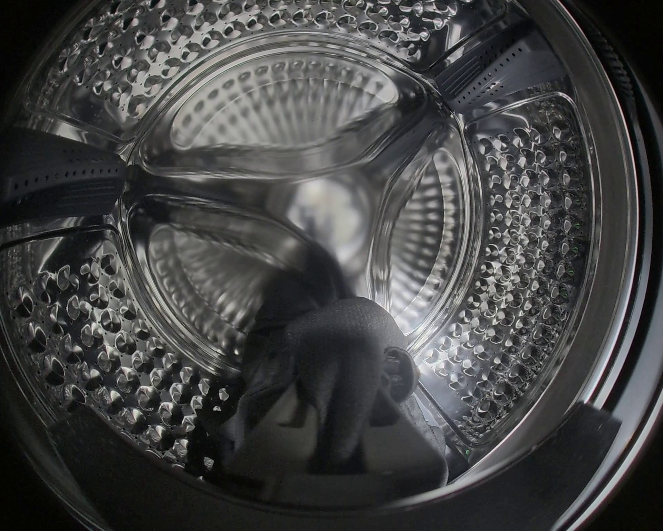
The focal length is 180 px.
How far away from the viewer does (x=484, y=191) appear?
0.208 meters

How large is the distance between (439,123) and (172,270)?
38.3 cm

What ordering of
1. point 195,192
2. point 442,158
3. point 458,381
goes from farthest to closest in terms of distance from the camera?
point 442,158 > point 458,381 > point 195,192

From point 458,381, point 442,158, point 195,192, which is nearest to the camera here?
point 195,192

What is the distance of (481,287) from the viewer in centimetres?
22.0

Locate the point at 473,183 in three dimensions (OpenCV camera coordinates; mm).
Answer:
(225, -128, 220)

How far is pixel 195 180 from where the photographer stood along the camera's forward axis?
145 mm

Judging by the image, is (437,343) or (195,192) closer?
(195,192)

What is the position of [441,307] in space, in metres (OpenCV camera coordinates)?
(0.182, 0.071, 0.263)

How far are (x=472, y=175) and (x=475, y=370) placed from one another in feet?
0.928

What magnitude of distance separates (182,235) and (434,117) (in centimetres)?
35.3

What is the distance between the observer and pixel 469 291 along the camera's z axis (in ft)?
0.776

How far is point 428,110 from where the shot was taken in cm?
17.7

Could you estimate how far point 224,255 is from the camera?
173 millimetres

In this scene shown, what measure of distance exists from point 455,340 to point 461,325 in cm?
2.4

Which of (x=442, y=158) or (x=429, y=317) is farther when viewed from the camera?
(x=429, y=317)

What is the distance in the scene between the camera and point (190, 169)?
0.471 feet

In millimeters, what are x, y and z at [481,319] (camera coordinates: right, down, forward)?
(216, 79, 204)

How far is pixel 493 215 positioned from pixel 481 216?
21mm

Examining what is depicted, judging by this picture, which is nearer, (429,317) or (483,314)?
(483,314)

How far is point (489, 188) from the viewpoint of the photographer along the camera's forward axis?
0.200m

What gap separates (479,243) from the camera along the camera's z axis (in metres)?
0.232

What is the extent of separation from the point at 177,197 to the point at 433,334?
0.397 metres
